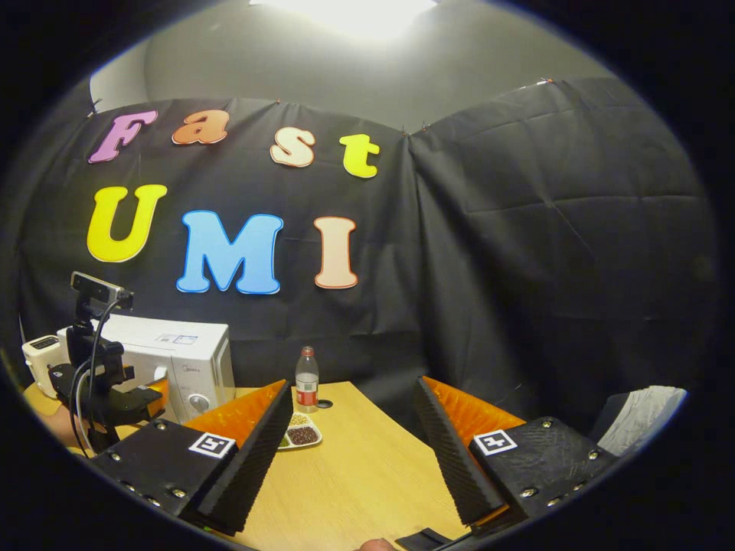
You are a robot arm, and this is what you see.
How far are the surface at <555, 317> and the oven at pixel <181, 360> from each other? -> around 98cm
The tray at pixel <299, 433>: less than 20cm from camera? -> nope
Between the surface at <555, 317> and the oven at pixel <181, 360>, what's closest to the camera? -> the oven at pixel <181, 360>
